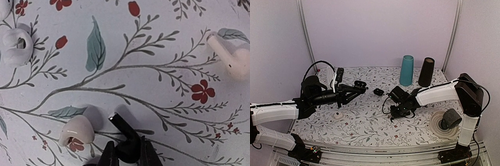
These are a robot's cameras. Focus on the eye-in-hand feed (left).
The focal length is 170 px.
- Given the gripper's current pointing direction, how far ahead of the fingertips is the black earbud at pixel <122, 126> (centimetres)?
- 0.7cm
